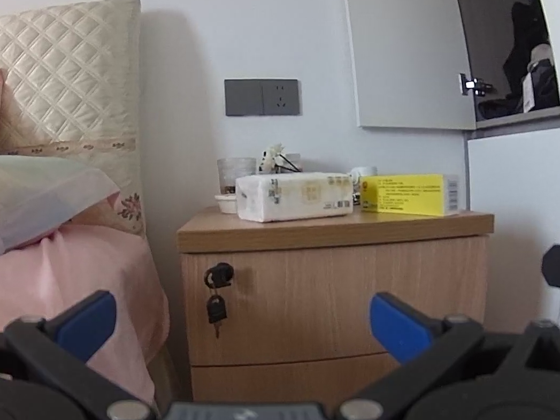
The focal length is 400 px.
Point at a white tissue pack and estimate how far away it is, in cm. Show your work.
Location: (291, 195)
Edge pixels: (236, 199), (352, 192)
Apparent span = sqrt((352 - 236)^2 + (199 - 192)^2) = 116 px
Actual span ≈ 15.6 cm
Depth = focal length * actual span / apparent span = 400 * 15.6 / 116 = 53.8 cm
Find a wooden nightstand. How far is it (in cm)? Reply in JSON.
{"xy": [294, 335], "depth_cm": 45.6}
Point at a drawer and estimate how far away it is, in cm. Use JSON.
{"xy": [294, 304], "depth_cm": 45.4}
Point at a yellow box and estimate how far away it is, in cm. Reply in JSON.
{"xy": [425, 195], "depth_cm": 47.5}
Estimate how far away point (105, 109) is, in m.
0.726
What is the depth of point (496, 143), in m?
0.832
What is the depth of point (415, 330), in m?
0.103
